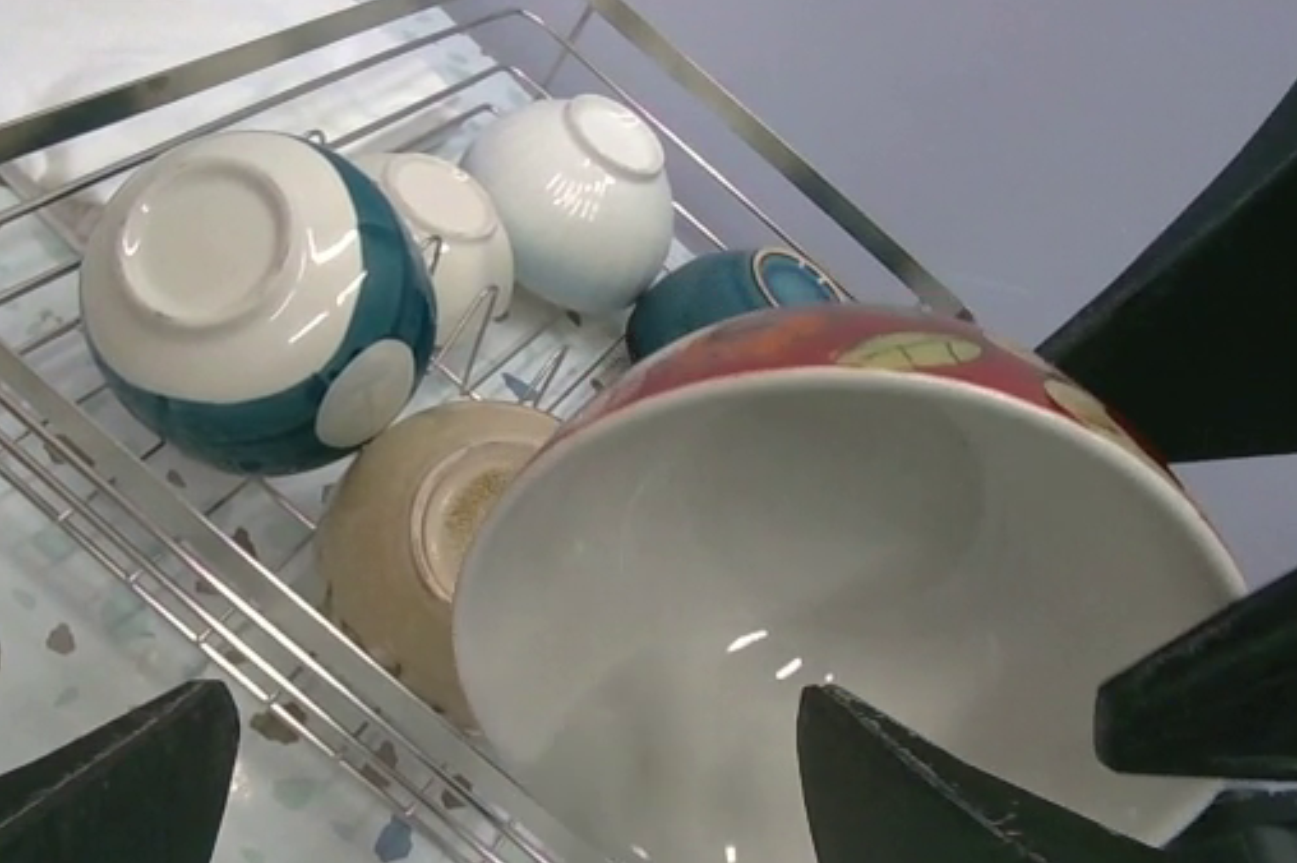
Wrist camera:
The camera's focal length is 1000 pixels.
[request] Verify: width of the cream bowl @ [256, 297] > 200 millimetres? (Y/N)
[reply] N
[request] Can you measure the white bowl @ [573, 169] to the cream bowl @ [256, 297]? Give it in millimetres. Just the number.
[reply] 226
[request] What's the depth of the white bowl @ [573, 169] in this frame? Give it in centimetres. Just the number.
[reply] 46.8
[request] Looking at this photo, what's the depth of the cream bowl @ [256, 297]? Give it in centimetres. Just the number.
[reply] 29.1
